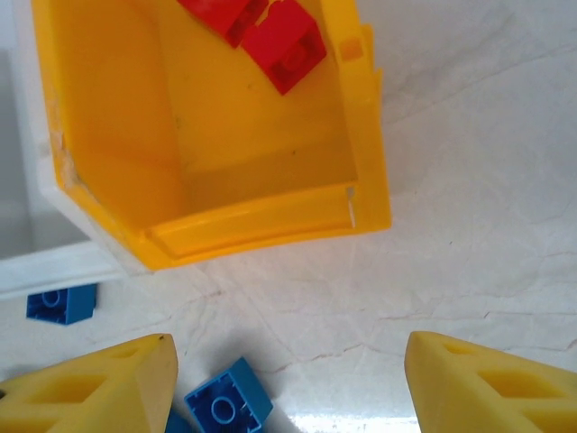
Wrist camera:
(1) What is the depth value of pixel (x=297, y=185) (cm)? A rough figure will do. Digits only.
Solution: 19
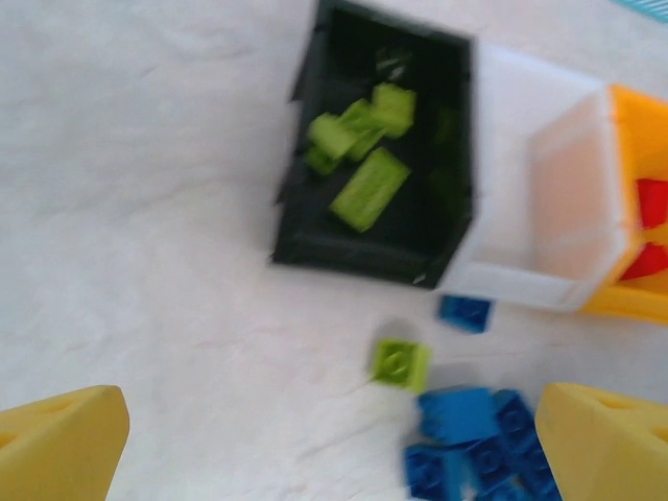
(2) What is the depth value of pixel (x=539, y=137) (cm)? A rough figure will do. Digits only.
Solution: 38
